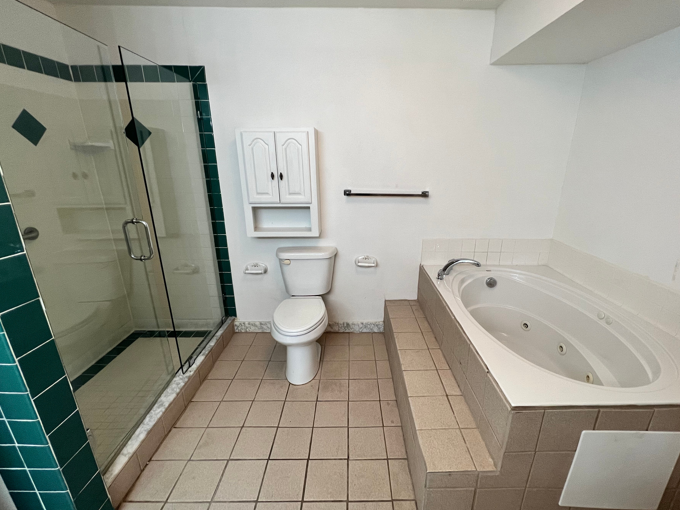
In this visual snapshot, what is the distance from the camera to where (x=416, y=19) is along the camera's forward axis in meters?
1.74

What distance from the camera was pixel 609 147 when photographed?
1.61 metres

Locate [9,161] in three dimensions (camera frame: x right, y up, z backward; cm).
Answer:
(-113, 32, -108)

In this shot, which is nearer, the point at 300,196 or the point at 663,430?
the point at 663,430

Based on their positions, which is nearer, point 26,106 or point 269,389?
point 26,106

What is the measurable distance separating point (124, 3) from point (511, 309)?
3.04 m

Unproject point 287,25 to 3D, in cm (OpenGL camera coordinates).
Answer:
(-31, 137, -179)

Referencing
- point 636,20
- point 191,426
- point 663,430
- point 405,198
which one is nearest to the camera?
point 663,430

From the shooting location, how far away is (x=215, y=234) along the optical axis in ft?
7.25

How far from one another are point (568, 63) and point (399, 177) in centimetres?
122

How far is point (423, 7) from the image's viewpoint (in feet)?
5.62

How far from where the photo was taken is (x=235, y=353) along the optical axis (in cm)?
220

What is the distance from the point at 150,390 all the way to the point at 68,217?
3.14ft

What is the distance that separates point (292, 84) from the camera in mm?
1873

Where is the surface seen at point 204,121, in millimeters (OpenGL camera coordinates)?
(-873, 869, -1972)

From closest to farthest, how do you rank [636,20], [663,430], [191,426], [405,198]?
[663,430] < [636,20] < [191,426] < [405,198]

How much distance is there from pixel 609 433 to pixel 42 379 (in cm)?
180

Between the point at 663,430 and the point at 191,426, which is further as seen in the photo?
the point at 191,426

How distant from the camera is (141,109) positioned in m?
1.61

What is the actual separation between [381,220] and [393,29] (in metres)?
1.15

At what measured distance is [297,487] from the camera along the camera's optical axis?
1.28 m

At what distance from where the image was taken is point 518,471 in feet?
3.34

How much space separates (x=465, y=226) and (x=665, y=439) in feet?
4.72
